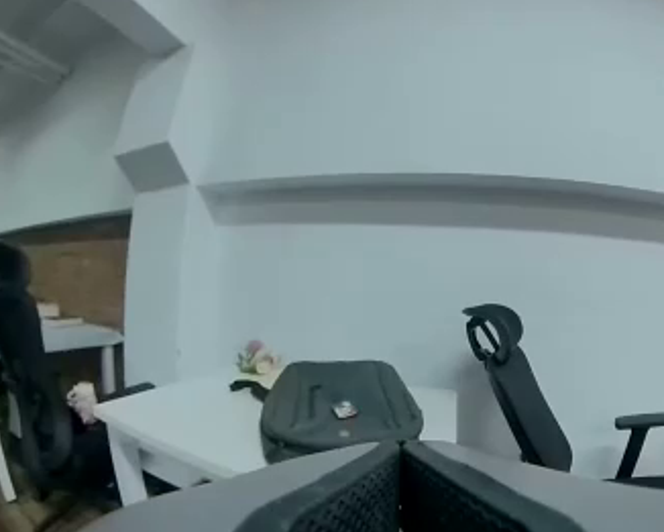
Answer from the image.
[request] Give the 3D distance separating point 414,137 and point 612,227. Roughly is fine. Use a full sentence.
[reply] Measured in 3D, the distance from point 414,137 to point 612,227 is 33 inches.
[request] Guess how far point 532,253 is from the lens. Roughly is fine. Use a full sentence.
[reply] Point 532,253 is at a depth of 38 inches.
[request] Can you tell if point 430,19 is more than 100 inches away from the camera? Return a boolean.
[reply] False
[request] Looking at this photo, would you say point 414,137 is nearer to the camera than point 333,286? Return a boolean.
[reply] True
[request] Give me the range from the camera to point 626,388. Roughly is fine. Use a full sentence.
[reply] The distance between the lens and point 626,388 is 30 inches.
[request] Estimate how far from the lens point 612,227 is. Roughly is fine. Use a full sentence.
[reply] The estimated depth of point 612,227 from the camera is 34 inches.
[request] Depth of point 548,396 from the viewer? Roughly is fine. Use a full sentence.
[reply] The scene depth at point 548,396 is 35 inches.
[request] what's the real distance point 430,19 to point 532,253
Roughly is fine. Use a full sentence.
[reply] Measured in 3D, the distance from point 430,19 to point 532,253 is 41 inches.
